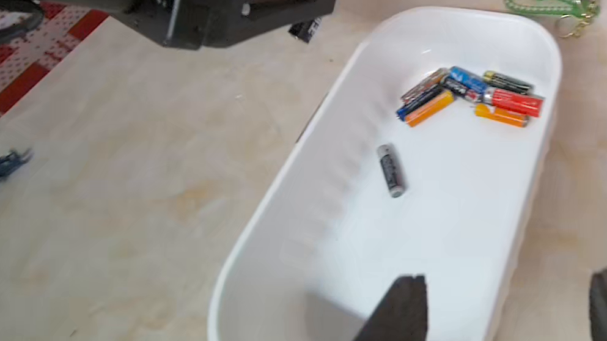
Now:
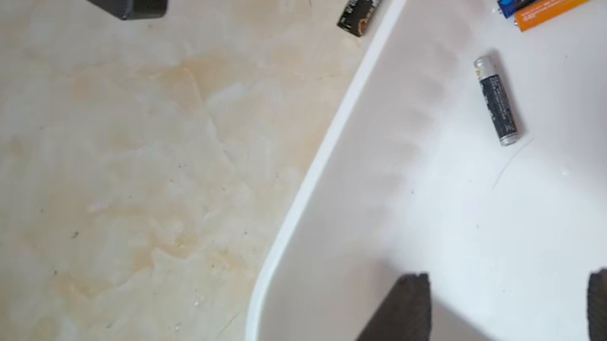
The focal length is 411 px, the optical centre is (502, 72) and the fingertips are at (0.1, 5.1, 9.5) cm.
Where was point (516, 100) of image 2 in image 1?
[403, 169]
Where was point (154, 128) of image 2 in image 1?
[157, 238]
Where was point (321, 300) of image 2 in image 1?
[266, 319]
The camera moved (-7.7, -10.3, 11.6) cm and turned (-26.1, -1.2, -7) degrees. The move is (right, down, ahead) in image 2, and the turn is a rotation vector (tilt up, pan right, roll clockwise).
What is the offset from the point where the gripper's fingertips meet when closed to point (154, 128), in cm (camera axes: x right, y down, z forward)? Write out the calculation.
Match in image 1: (157, 238)
Lens distortion: small, but non-square pixels can throw off triangulation
Depth ≈ 25.1 cm
Right of the camera ≈ -21.4 cm
Down from the camera ≈ 3.2 cm
From the fingertips = (right, down, depth) - fingertips = (-21.4, 3.2, 25.1) - (0.1, 5.1, 9.5) = (-21.5, -1.9, 15.6) cm
Between the fingers? no
